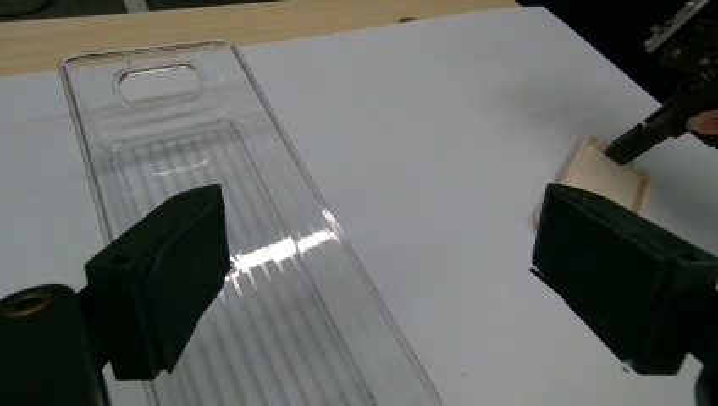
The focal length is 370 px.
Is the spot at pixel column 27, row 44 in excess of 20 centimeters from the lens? Yes.
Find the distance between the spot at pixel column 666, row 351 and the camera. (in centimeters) Roughly 6.7 centimeters from the viewpoint.
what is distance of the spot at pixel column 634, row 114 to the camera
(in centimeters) It's 46.7 centimeters away.
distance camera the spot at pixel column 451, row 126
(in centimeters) The depth is 36.5 centimeters.
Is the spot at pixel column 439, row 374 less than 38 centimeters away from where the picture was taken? Yes.
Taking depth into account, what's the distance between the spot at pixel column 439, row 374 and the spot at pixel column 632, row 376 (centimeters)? About 15.2 centimeters, straight-line.
